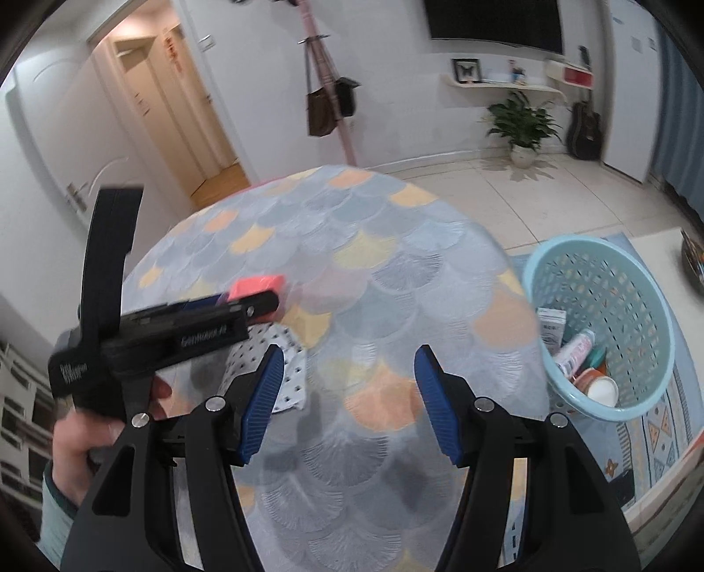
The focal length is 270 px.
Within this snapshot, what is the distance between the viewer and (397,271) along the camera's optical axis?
22.0 centimetres

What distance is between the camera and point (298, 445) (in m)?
0.15

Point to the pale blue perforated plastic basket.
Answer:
(616,282)

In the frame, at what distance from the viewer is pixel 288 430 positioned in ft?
0.53

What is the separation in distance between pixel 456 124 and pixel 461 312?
5.833 feet

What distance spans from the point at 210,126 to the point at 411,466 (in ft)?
11.31

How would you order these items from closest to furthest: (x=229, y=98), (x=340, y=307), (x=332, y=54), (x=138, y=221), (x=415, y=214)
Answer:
1. (x=340, y=307)
2. (x=415, y=214)
3. (x=332, y=54)
4. (x=229, y=98)
5. (x=138, y=221)

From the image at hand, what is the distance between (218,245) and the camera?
12.42 inches

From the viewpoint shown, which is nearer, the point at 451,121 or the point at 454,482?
the point at 454,482

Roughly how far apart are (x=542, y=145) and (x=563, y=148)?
25.7cm

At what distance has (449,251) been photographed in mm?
218

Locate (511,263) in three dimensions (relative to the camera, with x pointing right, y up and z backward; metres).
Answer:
(0.138, 0.020, -0.205)

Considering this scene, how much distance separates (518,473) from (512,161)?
1.99 meters

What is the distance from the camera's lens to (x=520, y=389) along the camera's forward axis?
139 millimetres

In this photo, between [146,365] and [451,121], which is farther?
[451,121]

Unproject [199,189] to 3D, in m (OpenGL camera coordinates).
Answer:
(-1.734, 1.103, -2.604)

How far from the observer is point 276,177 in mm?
1691

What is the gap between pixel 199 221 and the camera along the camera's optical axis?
37.4 cm
